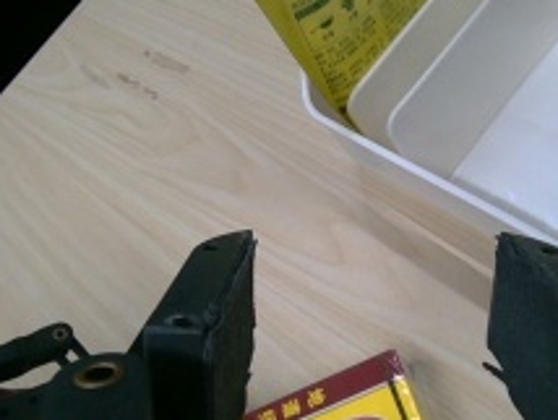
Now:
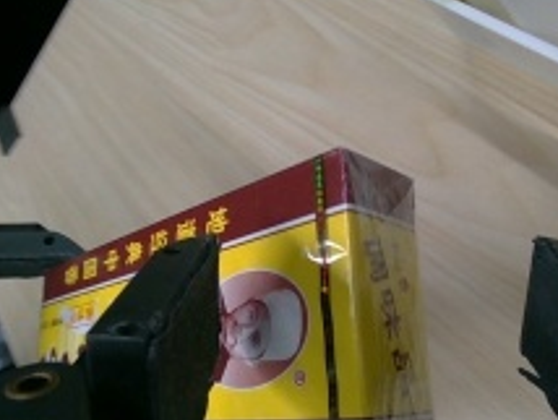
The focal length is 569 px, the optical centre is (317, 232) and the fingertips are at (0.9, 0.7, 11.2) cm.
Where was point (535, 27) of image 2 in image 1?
[412, 157]
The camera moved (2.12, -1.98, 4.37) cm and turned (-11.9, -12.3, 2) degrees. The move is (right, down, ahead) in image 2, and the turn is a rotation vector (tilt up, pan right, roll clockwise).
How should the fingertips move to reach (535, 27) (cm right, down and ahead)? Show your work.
In image 1: (412, 157)
Lens distortion: small, but the shift is too small to rely on once the turn is undone
Depth by eye ~ 16.1 cm
Right of the camera = (x - centre x) * depth / focal length = (535 - 317) * 16.1 / 569 = 6.2 cm
Down from the camera = (y - centre y) * depth / focal length = (27 - 232) * 16.1 / 569 = -5.8 cm
From the fingertips = (right, down, depth) - fingertips = (6.2, -5.8, 16.1) - (0.9, 0.7, 11.2) = (5.3, -6.5, 4.9) cm
Between the fingers? no
